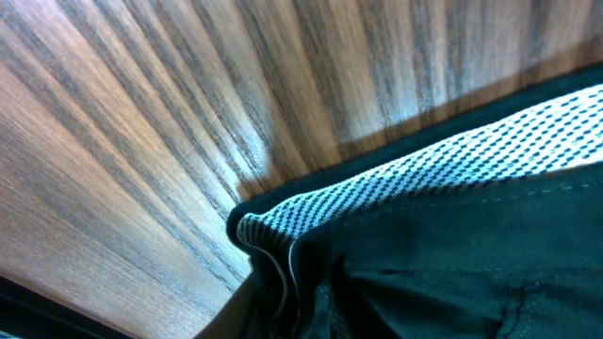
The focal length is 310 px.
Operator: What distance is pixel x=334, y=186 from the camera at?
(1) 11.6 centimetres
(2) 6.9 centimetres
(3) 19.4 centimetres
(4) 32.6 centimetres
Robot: 2
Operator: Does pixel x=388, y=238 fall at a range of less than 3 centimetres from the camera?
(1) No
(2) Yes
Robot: 1
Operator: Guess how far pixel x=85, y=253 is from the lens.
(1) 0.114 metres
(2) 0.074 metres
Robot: 1
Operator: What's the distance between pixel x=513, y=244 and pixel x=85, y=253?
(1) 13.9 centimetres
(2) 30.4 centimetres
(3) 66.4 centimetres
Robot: 1
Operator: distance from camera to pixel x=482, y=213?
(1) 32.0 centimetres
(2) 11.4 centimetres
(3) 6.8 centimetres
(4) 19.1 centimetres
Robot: 3
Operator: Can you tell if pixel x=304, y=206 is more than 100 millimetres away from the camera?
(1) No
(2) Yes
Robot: 1
